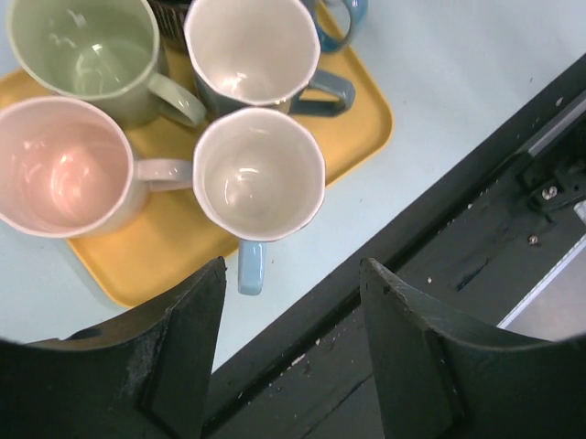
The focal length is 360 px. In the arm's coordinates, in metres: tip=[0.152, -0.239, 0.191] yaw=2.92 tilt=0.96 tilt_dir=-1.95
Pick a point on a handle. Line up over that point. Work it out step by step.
Handle: pixel (251, 251)
Where the gripper would land: (266, 257)
Error right in the picture ≈ -0.010 m
Error up in the picture ≈ 0.004 m
Picture right, in the arm's axes = (cos(yaw), sin(yaw)) = (cos(2.92), sin(2.92)) = (-0.976, 0.220)
Picture up, in the arm's axes = (-sin(yaw), cos(yaw)) = (-0.220, -0.976)
Move = error right × picture right + error up × picture up = -0.010 × (-0.976, 0.220) + 0.004 × (-0.220, -0.976) = (0.009, -0.006) m
New position = tip + move = (0.152, -0.239) + (0.009, -0.006) = (0.161, -0.245) m
Distance to move = √(0.009² + (-0.006)²) = 0.011 m
Lined up before the move (within 0.02 m)? 0.011 < 0.02, so yes
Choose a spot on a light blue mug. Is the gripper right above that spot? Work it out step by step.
Light blue mug: pixel (259, 165)
Where the gripper would land: (266, 257)
Error right in the picture ≈ 0.001 m
Error up in the picture ≈ 0.071 m
Picture right, in the arm's axes = (cos(yaw), sin(yaw)) = (cos(2.92), sin(2.92)) = (-0.976, 0.220)
Picture up, in the arm's axes = (-sin(yaw), cos(yaw)) = (-0.220, -0.976)
Move = error right × picture right + error up × picture up = 0.001 × (-0.976, 0.220) + 0.071 × (-0.220, -0.976) = (-0.017, -0.069) m
New position = tip + move = (0.152, -0.239) + (-0.017, -0.069) = (0.135, -0.308) m
Distance to move = √((-0.017)² + (-0.069)²) = 0.071 m
Lined up (within 0.02 m)? 0.071 ≥ 0.02, so no
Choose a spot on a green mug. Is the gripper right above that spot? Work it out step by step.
Green mug: pixel (92, 50)
Where the gripper would land: (266, 257)
Error right in the picture ≈ -0.134 m
Error up in the picture ≈ 0.171 m
Picture right, in the arm's axes = (cos(yaw), sin(yaw)) = (cos(2.92), sin(2.92)) = (-0.976, 0.220)
Picture up, in the arm's axes = (-sin(yaw), cos(yaw)) = (-0.220, -0.976)
Move = error right × picture right + error up × picture up = -0.134 × (-0.976, 0.220) + 0.171 × (-0.220, -0.976) = (0.093, -0.196) m
New position = tip + move = (0.152, -0.239) + (0.093, -0.196) = (0.245, -0.435) m
Distance to move = √(0.093² + (-0.196)²) = 0.217 m
Lined up (within 0.02 m)? 0.217 ≥ 0.02, so no
